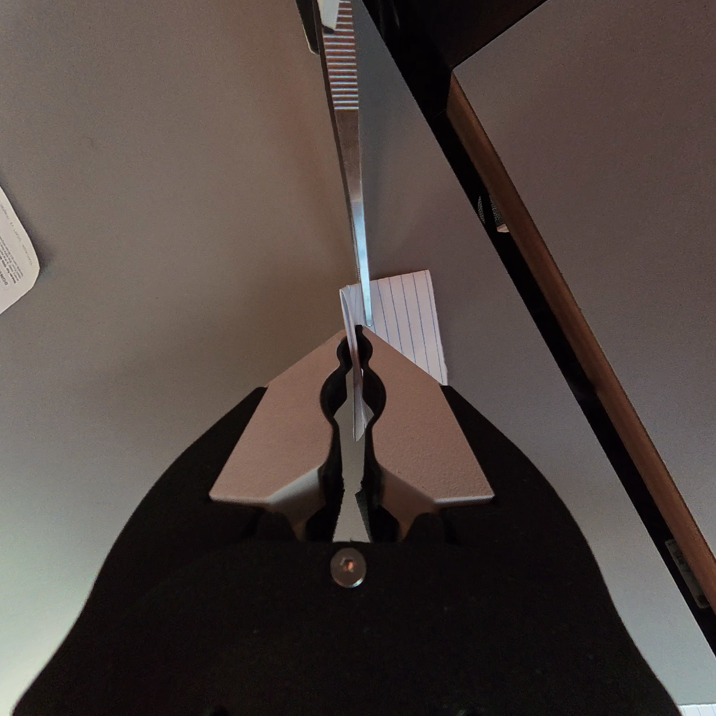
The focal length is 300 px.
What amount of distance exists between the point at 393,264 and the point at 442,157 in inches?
2.25

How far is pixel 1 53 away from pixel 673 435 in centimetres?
46.1

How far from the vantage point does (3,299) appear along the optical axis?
8.82 inches

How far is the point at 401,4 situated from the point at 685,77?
5.27 inches

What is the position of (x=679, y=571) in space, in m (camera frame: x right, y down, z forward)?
(0.164, 0.109, 0.153)

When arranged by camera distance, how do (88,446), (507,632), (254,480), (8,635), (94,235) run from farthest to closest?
1. (8,635)
2. (88,446)
3. (94,235)
4. (254,480)
5. (507,632)

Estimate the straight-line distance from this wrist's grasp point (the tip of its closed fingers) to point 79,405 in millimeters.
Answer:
222

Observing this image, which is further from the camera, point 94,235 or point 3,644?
point 3,644

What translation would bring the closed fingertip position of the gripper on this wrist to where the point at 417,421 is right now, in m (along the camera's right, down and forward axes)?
(0.017, 0.032, -0.070)

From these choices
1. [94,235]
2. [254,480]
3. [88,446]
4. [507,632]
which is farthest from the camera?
[88,446]

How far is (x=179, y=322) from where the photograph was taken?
0.196 metres

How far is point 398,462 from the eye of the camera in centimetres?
7.2

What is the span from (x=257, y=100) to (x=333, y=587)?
225 millimetres

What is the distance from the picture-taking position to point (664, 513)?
0.151 m

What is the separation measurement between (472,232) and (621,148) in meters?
0.072

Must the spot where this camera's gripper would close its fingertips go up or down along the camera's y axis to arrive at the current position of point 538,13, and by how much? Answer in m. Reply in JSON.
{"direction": "up", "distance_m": 0.144}

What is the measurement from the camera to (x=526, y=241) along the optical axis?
0.151 metres

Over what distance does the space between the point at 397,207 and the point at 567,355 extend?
11.7cm

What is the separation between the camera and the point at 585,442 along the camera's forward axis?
0.154 metres

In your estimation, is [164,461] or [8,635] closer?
[164,461]

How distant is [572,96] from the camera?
0.139 metres

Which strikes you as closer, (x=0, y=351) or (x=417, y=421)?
(x=417, y=421)

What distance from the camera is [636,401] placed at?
14.8 cm

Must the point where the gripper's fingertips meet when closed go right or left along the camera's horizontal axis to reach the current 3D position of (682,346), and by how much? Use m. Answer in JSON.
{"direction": "right", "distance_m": 0.153}

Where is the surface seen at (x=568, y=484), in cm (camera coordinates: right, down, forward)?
(11.1, 6.7, 15.8)

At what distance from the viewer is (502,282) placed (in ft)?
0.507

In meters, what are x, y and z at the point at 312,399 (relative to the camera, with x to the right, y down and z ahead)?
(-0.014, 0.013, 0.091)
